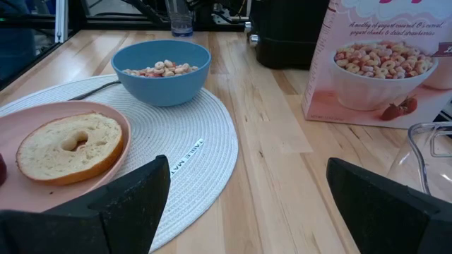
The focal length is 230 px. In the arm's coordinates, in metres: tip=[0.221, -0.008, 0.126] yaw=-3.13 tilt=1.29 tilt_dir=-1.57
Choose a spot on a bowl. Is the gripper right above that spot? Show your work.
Bowl: at (162, 69)
Where the gripper would land: below the image
Error right in the image ≈ -0.114 m
Error up in the image ≈ 0.261 m
Image right, in the arm's axes = (cos(yaw), sin(yaw)) = (cos(-3.13), sin(-3.13)) = (-1.000, -0.012)
Image up, in the arm's axes = (-sin(yaw), cos(yaw)) = (0.012, -1.000)
Move = error right × image right + error up × image up = -0.114 × (-1.000, -0.012) + 0.261 × (0.012, -1.000) = (0.117, -0.260) m
New position = tip + move = (0.221, -0.008) + (0.117, -0.260) = (0.338, -0.268) m
Distance to move = √(0.117² + (-0.260)²) = 0.285 m
Lined up (within 0.02 m)? 0.285 ≥ 0.02, so no
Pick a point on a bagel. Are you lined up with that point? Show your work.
Bagel: at (69, 147)
Where the gripper would land: below the image
Error right in the image ≈ -0.198 m
Error up in the image ≈ 0.126 m
Image right, in the arm's axes = (cos(yaw), sin(yaw)) = (cos(-3.13), sin(-3.13)) = (-1.000, -0.012)
Image up, in the arm's axes = (-sin(yaw), cos(yaw)) = (0.012, -1.000)
Move = error right × image right + error up × image up = -0.198 × (-1.000, -0.012) + 0.126 × (0.012, -1.000) = (0.200, -0.124) m
New position = tip + move = (0.221, -0.008) + (0.200, -0.124) = (0.421, -0.132) m
Distance to move = √(0.200² + (-0.124)²) = 0.235 m
Lined up (within 0.02 m)? 0.235 ≥ 0.02, so no
